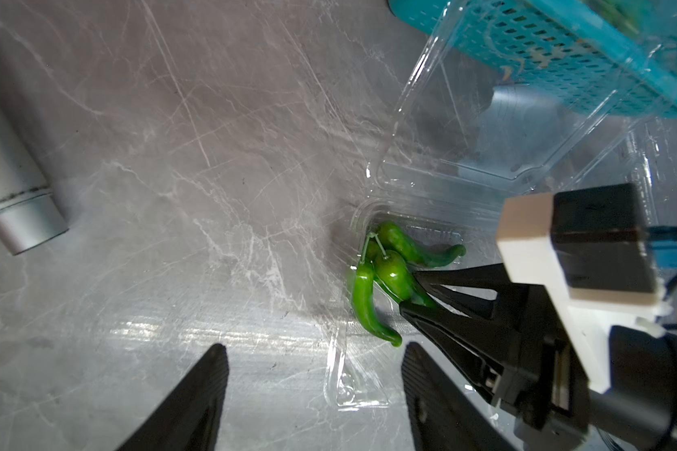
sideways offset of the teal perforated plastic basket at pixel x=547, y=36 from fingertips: 15.5cm right.
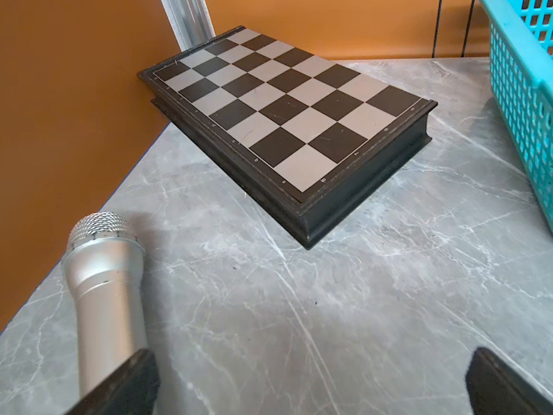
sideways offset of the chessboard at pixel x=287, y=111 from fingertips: 2.5cm left.
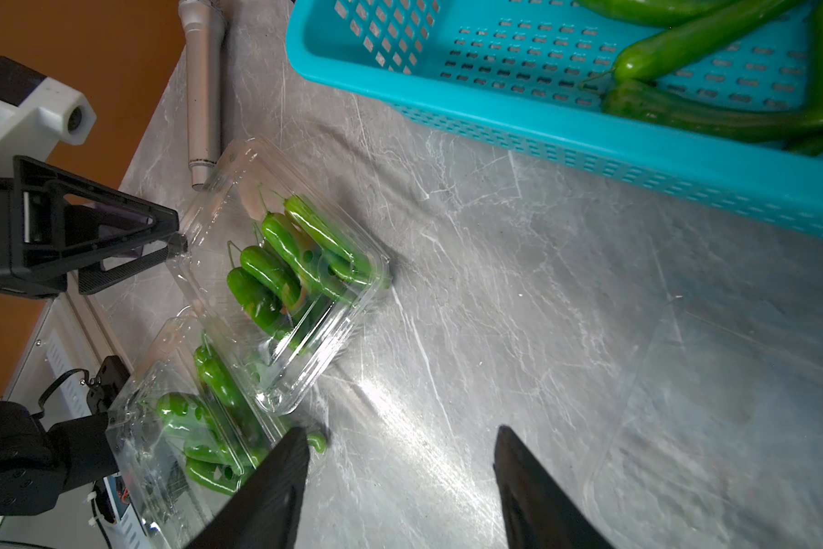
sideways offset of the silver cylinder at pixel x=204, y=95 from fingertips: 22.3cm left.
